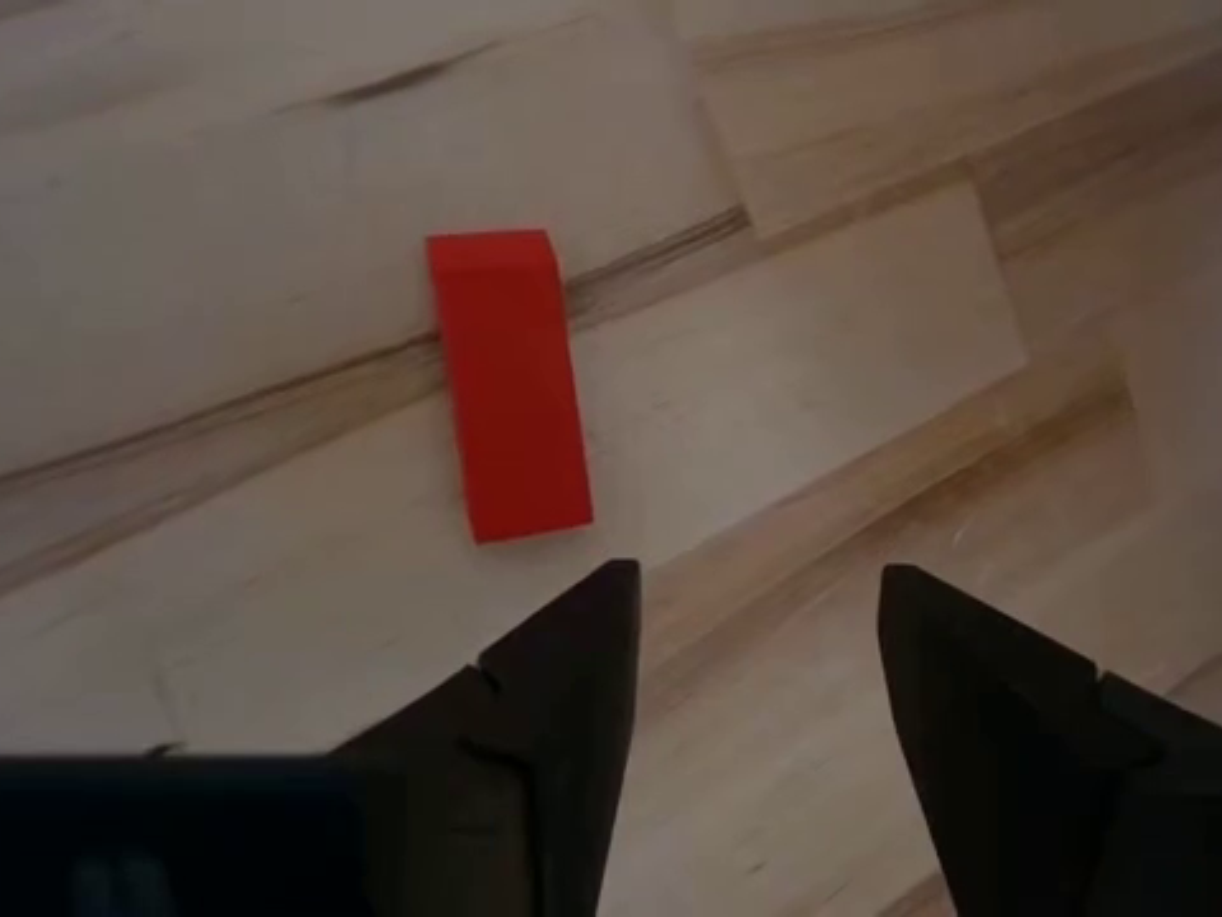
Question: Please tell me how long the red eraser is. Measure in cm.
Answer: 5.0 centimeters

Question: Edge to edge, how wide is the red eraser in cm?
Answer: 2.0 centimeters

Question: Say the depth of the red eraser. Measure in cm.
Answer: 13.5 centimeters

